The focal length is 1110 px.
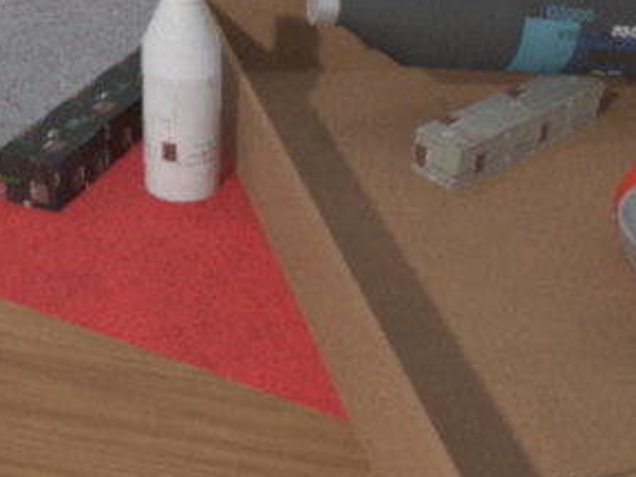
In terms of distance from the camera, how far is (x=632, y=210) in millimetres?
688

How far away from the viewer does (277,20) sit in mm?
969

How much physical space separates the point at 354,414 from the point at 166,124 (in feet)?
0.876

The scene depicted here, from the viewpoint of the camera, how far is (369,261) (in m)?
0.750

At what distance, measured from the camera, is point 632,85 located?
3.343 feet

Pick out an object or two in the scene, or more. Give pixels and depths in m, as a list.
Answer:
- bottle [182,91]: 0.759 m
- box [76,140]: 0.789 m

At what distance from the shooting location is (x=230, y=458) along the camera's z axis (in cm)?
59.3

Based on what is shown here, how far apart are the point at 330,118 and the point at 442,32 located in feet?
0.426

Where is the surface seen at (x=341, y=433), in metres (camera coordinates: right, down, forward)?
(0.013, 0.107, 0.613)

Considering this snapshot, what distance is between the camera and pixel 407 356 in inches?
26.27

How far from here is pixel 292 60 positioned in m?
0.994

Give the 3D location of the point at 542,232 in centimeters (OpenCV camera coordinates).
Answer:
(16.2, -0.4, 79.5)

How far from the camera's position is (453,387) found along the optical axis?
645 millimetres
